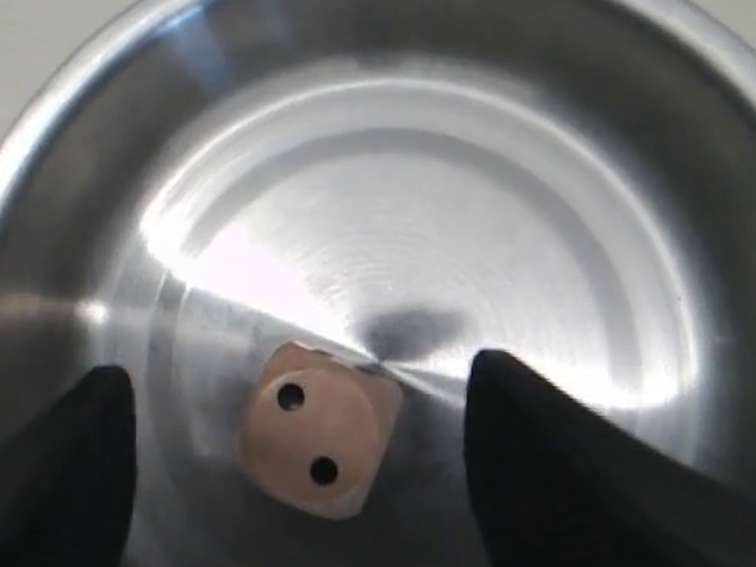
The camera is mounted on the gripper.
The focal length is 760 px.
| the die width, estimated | 0.028 m |
